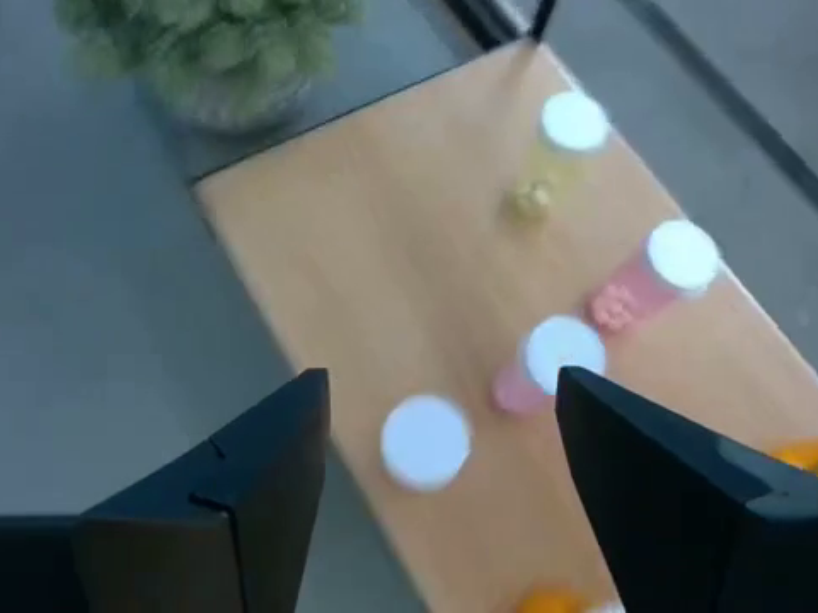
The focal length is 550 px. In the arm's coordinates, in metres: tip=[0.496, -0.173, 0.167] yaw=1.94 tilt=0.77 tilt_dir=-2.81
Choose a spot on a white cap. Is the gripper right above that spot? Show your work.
White cap: pixel (425, 433)
Going straight down, the gripper lands at: (428, 448)
Offset right in the image ≈ -0.001 m
Offset up in the image ≈ 0.005 m
Image right, in the arm's axes = (cos(yaw), sin(yaw)) = (cos(1.94), sin(1.94)) = (-0.361, 0.933)
Image up, in the arm's axes = (-sin(yaw), cos(yaw)) = (-0.933, -0.361)
Move = offset right * image right + offset up * image up = -0.001 * (-0.361, 0.933) + 0.005 * (-0.933, -0.361) = (-0.004, -0.003) m
Goal = tip + move = (0.496, -0.173) + (-0.004, -0.003) = (0.492, -0.176) m
Length of the move = sqrt((-0.004)^2 + (-0.003)^2) = 0.005 m
Lined up (within 0.02 m)? 0.005 < 0.02, so yes
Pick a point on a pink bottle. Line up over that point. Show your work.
Pink bottle: pixel (670, 271)
Going straight down, the gripper lands at: (428, 448)
Offset right in the image ≈ 0.084 m
Offset up in the image ≈ 0.060 m
Image right, in the arm's axes = (cos(yaw), sin(yaw)) = (cos(1.94), sin(1.94)) = (-0.361, 0.933)
Image up, in the arm's axes = (-sin(yaw), cos(yaw)) = (-0.933, -0.361)
Move = offset right * image right + offset up * image up = 0.084 * (-0.361, 0.933) + 0.060 * (-0.933, -0.361) = (-0.086, 0.057) m
Goal = tip + move = (0.496, -0.173) + (-0.086, 0.057) = (0.410, -0.116) m
Length of the move = sqrt((-0.086)^2 + 0.057^2) = 0.103 m
Lined up before moving (within 0.02 m)? 0.103 >= 0.02, so no
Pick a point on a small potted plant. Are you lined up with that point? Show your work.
Small potted plant: pixel (227, 57)
Going straight down, the gripper lands at: (428, 448)
Offset right in the image ≈ -0.081 m
Offset up in the image ≈ 0.159 m
Image right, in the arm's axes = (cos(yaw), sin(yaw)) = (cos(1.94), sin(1.94)) = (-0.361, 0.933)
Image up, in the arm's axes = (-sin(yaw), cos(yaw)) = (-0.933, -0.361)
Move = offset right * image right + offset up * image up = -0.081 * (-0.361, 0.933) + 0.159 * (-0.933, -0.361) = (-0.119, -0.133) m
Goal = tip + move = (0.496, -0.173) + (-0.119, -0.133) = (0.377, -0.306) m
Length of the move = sqrt((-0.119)^2 + (-0.133)^2) = 0.178 m
Lined up (within 0.02 m)? 0.178 >= 0.02, so no
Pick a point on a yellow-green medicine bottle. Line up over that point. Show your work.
Yellow-green medicine bottle: pixel (571, 135)
Going straight down, the gripper lands at: (428, 448)
Offset right in the image ≈ 0.055 m
Offset up in the image ≈ 0.115 m
Image right, in the arm's axes = (cos(yaw), sin(yaw)) = (cos(1.94), sin(1.94)) = (-0.361, 0.933)
Image up, in the arm's axes = (-sin(yaw), cos(yaw)) = (-0.933, -0.361)
Move = offset right * image right + offset up * image up = 0.055 * (-0.361, 0.933) + 0.115 * (-0.933, -0.361) = (-0.127, 0.010) m
Goal = tip + move = (0.496, -0.173) + (-0.127, 0.010) = (0.369, -0.163) m
Length of the move = sqrt((-0.127)^2 + 0.010^2) = 0.127 m
Lined up before moving (within 0.02 m)? 0.127 >= 0.02, so no
